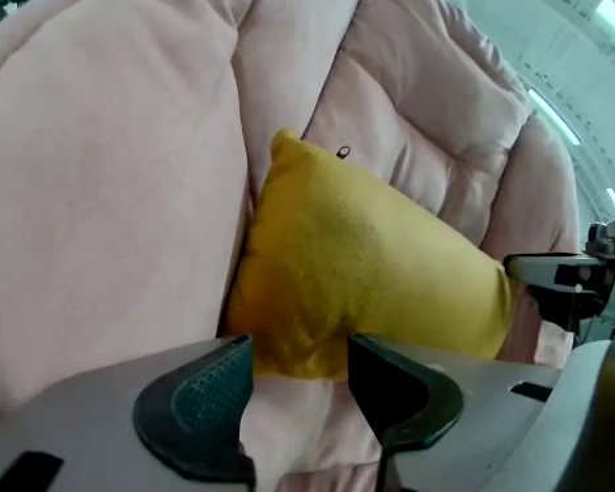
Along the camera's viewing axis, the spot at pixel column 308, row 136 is 0.186 m out.
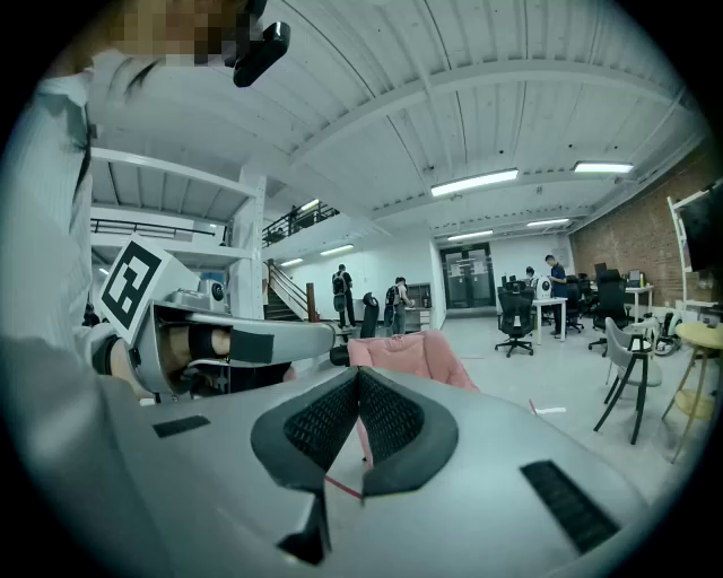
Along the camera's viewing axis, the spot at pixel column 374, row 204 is 3.155 m out.
